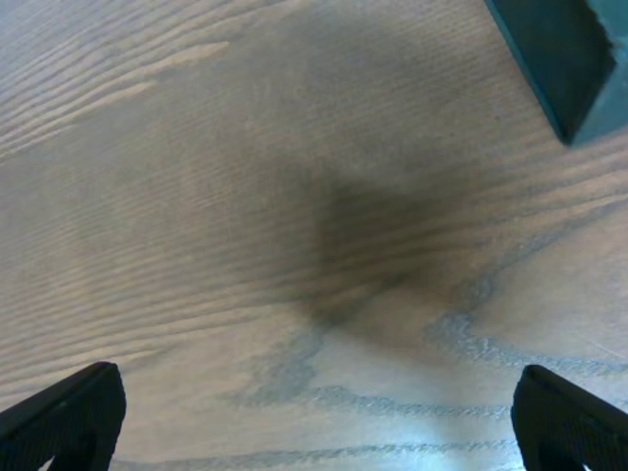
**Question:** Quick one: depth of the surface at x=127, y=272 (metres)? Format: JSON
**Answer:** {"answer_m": 0.276}

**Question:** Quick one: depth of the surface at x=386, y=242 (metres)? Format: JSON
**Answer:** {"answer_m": 0.225}

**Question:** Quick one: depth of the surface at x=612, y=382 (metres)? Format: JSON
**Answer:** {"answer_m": 0.184}

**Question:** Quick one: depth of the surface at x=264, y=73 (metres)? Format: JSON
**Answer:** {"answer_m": 0.269}

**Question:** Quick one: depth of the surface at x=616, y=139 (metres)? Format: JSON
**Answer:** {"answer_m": 0.199}

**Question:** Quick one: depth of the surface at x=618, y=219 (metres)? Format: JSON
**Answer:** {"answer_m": 0.194}

